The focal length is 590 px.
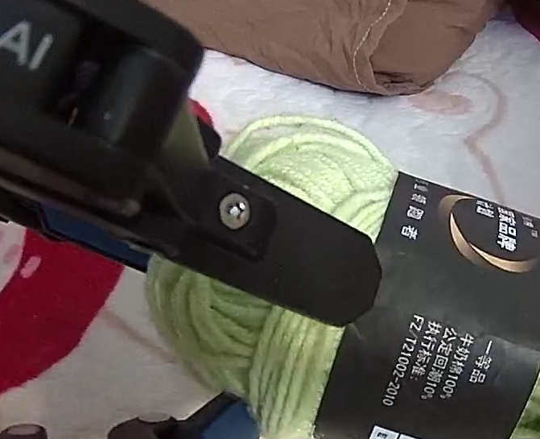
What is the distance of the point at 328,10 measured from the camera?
11.85 inches

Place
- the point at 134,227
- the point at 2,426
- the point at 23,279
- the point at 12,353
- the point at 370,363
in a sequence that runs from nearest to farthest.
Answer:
the point at 134,227 → the point at 370,363 → the point at 2,426 → the point at 12,353 → the point at 23,279

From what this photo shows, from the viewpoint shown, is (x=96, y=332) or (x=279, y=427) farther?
(x=96, y=332)

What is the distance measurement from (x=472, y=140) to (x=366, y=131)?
0.05m

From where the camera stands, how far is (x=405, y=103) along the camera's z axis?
292 millimetres

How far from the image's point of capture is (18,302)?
0.23 m

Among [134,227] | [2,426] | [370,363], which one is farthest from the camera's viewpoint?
[2,426]

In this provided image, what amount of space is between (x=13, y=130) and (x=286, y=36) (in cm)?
27.8

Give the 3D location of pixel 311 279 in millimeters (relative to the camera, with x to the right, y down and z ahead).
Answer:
(6, 9, 89)

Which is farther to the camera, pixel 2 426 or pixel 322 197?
pixel 2 426

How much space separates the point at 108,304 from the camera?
229mm

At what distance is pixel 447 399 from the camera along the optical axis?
0.340 ft

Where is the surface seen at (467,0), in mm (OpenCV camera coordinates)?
(104, -122, 301)

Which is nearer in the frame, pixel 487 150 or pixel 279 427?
pixel 279 427

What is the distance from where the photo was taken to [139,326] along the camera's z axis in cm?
21.8

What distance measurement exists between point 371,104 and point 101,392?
18.9 centimetres

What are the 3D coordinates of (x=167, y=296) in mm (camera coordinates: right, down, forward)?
(-22, 16, 126)

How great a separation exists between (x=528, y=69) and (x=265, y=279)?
27.0cm

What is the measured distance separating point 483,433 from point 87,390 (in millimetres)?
144

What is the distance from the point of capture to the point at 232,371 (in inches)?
4.58

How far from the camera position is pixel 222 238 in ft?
0.28

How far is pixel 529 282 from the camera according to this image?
4.23 inches

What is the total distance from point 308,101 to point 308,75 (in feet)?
0.05
